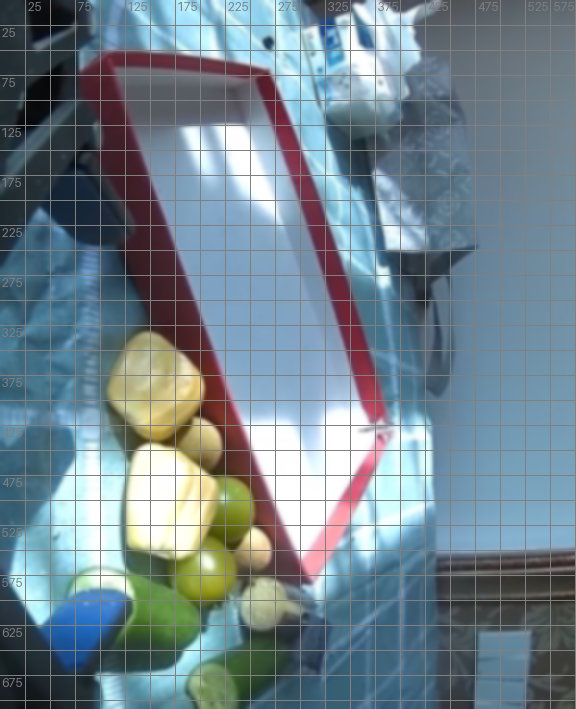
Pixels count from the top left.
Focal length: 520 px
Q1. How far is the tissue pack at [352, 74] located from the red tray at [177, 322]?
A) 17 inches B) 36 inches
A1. A

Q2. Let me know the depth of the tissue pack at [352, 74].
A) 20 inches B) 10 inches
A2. A

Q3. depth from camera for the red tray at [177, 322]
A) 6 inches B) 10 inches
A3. B

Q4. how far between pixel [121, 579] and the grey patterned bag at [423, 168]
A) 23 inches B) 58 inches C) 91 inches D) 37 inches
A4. A

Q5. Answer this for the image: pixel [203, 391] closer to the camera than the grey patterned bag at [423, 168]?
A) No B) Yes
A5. B

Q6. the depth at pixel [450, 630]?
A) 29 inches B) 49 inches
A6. A

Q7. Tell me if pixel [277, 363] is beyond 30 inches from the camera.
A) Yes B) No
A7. B

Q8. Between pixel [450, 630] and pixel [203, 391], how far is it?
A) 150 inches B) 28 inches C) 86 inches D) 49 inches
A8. B

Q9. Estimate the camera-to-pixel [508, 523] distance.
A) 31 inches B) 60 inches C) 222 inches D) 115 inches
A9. A

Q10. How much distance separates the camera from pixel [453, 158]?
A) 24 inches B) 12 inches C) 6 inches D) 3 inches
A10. A

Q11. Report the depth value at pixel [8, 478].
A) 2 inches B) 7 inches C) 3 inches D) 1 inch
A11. B

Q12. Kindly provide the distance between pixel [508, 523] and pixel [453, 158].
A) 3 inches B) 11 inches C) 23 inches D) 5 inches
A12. C

